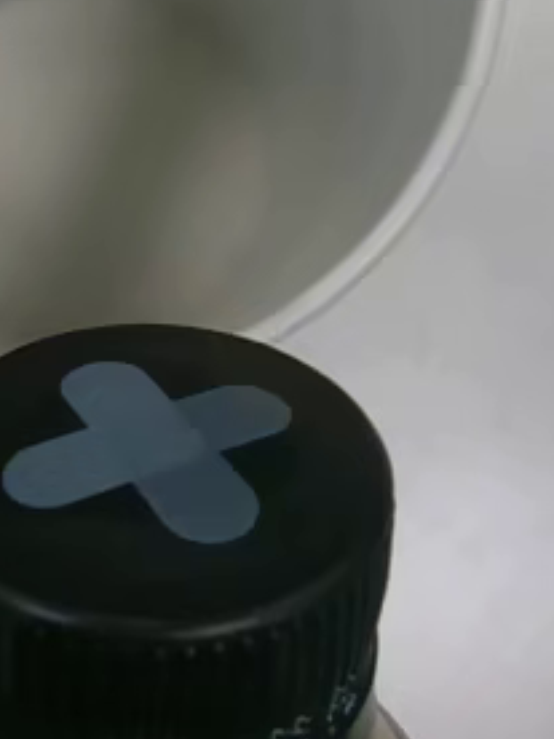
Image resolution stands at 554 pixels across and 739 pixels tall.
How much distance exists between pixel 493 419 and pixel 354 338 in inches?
2.77

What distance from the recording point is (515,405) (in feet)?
1.557

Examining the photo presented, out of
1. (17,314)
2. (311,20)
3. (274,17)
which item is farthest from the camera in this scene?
(17,314)

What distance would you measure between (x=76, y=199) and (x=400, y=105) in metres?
0.210

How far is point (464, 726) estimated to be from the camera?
46.7 cm

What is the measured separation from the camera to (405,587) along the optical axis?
465mm

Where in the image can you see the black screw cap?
[148,552]

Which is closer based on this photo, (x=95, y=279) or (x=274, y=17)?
(x=274, y=17)

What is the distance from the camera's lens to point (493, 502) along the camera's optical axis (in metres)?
0.472

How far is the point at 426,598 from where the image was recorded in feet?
1.530

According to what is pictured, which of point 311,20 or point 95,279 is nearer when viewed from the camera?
point 311,20

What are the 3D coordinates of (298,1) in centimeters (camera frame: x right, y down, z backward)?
(0.6, -12.5, -37.1)

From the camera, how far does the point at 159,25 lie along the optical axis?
1.501 ft

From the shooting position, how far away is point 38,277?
45.2cm

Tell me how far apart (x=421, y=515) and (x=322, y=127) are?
18.0cm

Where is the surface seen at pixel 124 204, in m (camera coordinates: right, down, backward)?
(-0.067, -0.071, -0.458)

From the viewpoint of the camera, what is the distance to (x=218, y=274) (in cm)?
45.6

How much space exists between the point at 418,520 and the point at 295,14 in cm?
21.7
